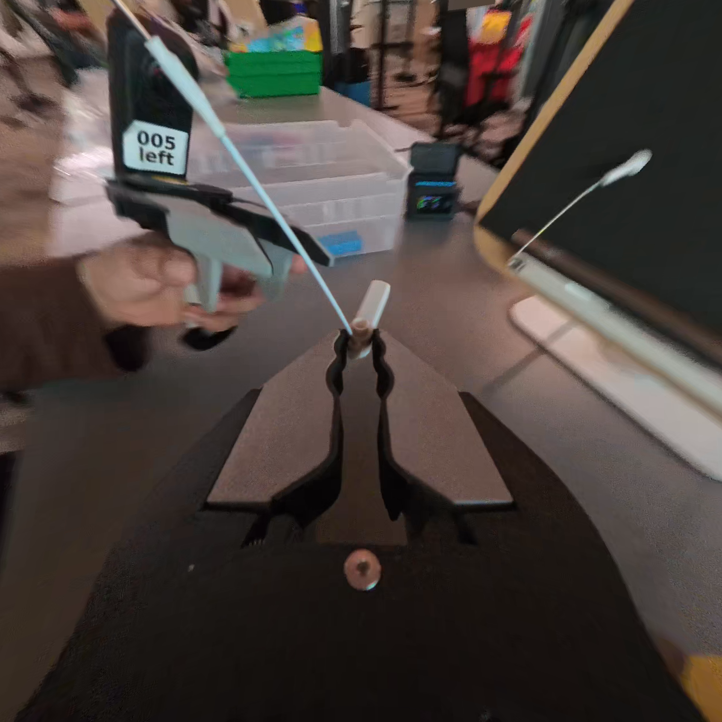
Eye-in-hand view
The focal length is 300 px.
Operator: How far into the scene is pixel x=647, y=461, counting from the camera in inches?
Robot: 9.2 inches
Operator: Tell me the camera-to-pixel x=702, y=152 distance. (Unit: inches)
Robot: 7.1 inches
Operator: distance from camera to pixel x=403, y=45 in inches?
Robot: 183.4 inches
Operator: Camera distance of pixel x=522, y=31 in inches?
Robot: 81.3 inches
